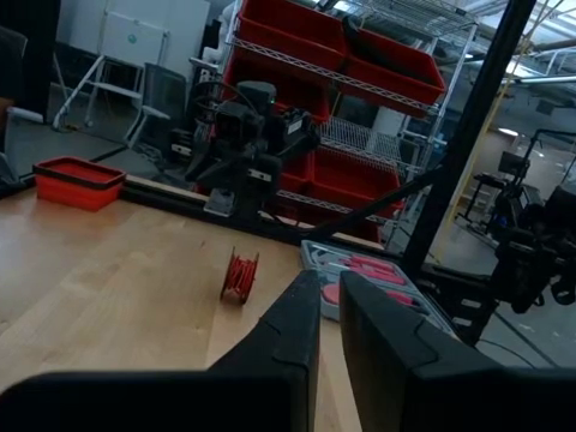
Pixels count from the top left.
What's the range from the camera to the point at (103, 228)? No need to be exact.
Answer: Approximately 59 centimetres
Say which is nearer to the lens: the point at (436, 76) or the point at (83, 82).
Answer: The point at (436, 76)
does the point at (85, 129) sit closer to the lens than the point at (184, 107) does
Yes or no?
Answer: No
Find the real distance, not the image one, between the point at (352, 138) and the point at (321, 354). No need to be exact.
Answer: Approximately 209 centimetres
At what distance from the camera does the point at (352, 138) appear? No need to be exact.
Answer: Approximately 240 centimetres
What distance is the point at (321, 354) from the camera at? No need to be exact.
Answer: Approximately 45 centimetres
How far would I have to move to get from the point at (184, 107) to the point at (436, 76) in a straight line? No need to be exact.
Answer: Approximately 218 centimetres
Estimate, in the real 3D scene, the distance from the point at (85, 129) to the point at (83, 82). No need to be exact.
Answer: Approximately 58 centimetres
